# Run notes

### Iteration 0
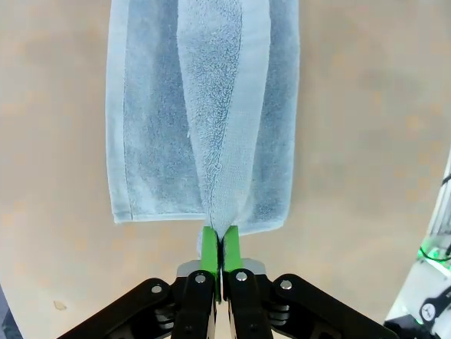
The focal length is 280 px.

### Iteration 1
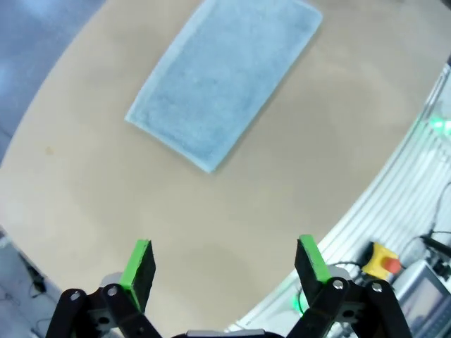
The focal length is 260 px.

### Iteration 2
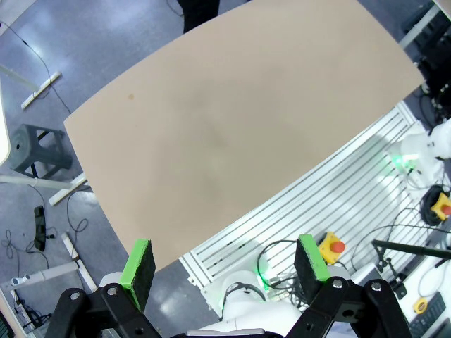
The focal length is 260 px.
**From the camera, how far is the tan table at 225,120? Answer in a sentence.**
The camera's distance to the tan table at 225,120 comes out to 72.6 cm.

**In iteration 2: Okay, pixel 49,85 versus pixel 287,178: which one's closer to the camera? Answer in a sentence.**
Between pixel 287,178 and pixel 49,85, the nearer to the camera turns out to be pixel 287,178.

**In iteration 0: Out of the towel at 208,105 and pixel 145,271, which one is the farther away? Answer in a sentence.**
Seen from the camera, of the towel at 208,105 and pixel 145,271 the further one is pixel 145,271.

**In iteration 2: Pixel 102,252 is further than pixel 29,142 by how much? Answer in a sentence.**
Measured from the camera, pixel 102,252 sits behind pixel 29,142 by 29.8 cm.

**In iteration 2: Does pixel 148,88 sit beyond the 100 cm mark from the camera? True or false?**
False.

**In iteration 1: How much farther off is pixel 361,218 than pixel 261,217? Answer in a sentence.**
Pixel 361,218 sits deeper in the scene than pixel 261,217, by 15.2 cm.

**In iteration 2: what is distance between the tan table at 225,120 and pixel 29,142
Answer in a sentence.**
The straight-line distance between the tan table at 225,120 and pixel 29,142 is 137.1 cm.

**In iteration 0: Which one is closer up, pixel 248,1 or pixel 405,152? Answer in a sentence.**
Of pixel 248,1 and pixel 405,152, the one in front from the camera's view is pixel 248,1.

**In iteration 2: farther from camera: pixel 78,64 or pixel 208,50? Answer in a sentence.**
As for pixel 78,64 and pixel 208,50, the farther away is pixel 78,64.

